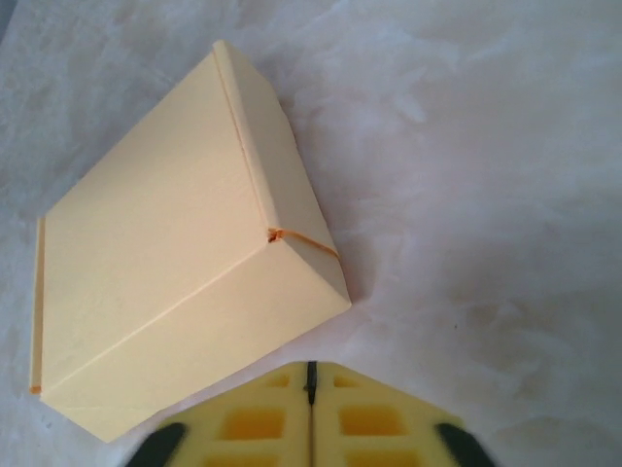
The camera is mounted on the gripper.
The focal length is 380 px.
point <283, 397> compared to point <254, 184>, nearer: point <283, 397>
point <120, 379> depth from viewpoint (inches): 6.4
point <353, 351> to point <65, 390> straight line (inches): 5.0
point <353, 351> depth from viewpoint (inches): 5.5
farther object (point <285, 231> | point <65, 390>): point <65, 390>
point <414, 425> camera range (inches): 2.4
